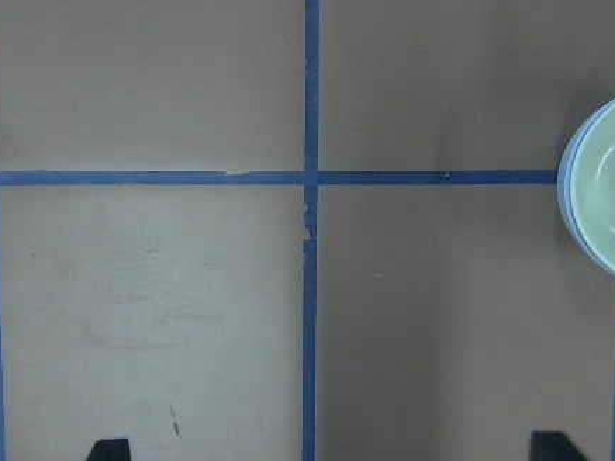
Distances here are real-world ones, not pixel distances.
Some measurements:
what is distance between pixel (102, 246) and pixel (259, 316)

Approx. 13.1 centimetres.

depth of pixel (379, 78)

Approx. 48.1 centimetres.

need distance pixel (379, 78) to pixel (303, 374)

Approx. 23.2 centimetres.

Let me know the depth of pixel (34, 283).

Approx. 48.8 centimetres.

